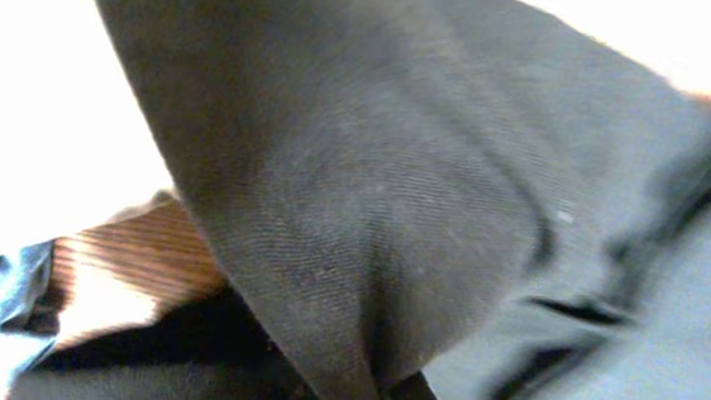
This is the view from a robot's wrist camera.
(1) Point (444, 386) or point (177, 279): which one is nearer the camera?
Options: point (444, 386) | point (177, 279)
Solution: point (177, 279)
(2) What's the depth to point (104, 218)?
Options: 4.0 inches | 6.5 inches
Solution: 6.5 inches
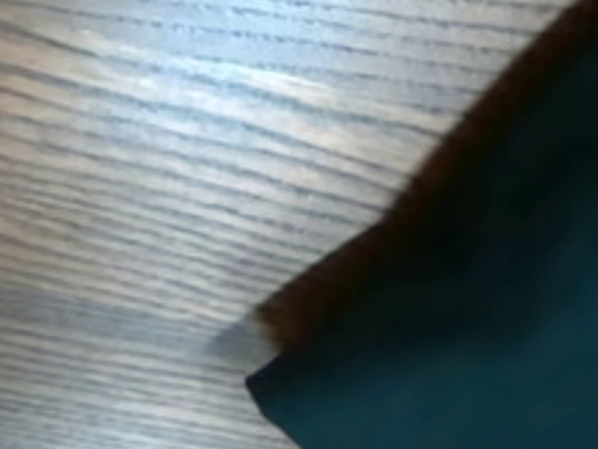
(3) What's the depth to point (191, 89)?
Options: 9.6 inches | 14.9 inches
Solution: 9.6 inches
